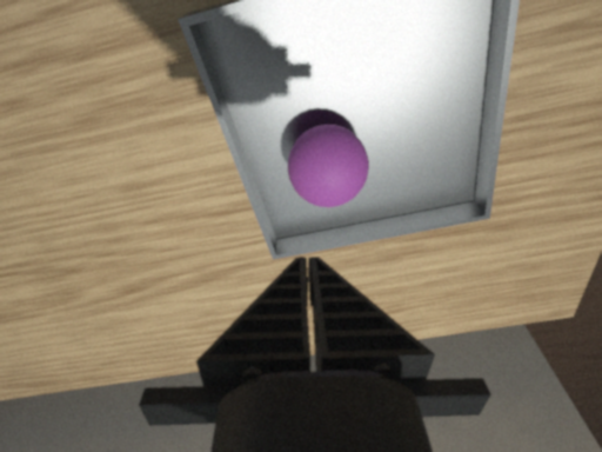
| sensor-to-tray @ 369,86 distance | 28 centimeters |
| more remote of the spot at pixel 112,128 and the ball @ 328,166 | the spot at pixel 112,128 |
| far object the spot at pixel 309,192 vs the spot at pixel 107,406 | the spot at pixel 107,406 |
| closer to viewer the spot at pixel 473,364 vs the spot at pixel 407,243 | the spot at pixel 407,243 |
| farther item, the spot at pixel 162,64 vs the spot at pixel 454,367 | the spot at pixel 454,367 |
| Euclidean the spot at pixel 407,243–the spot at pixel 162,64 | 29 centimeters |
